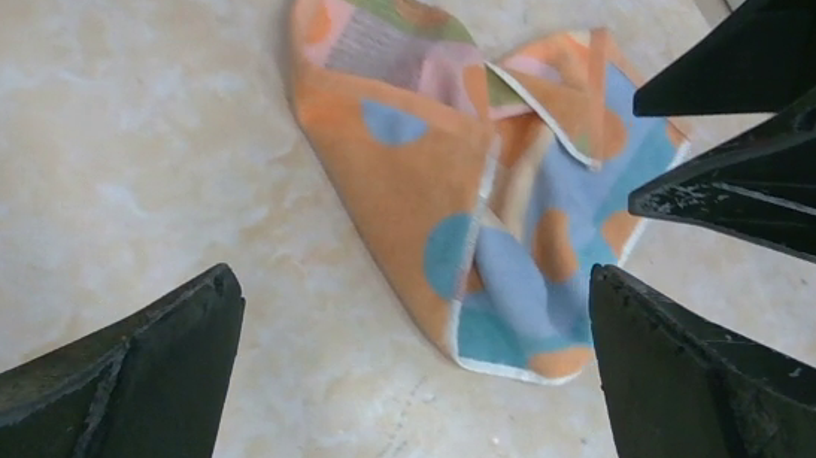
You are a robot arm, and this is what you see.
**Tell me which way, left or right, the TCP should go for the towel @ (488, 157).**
Right

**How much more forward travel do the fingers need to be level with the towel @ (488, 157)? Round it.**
0.17m

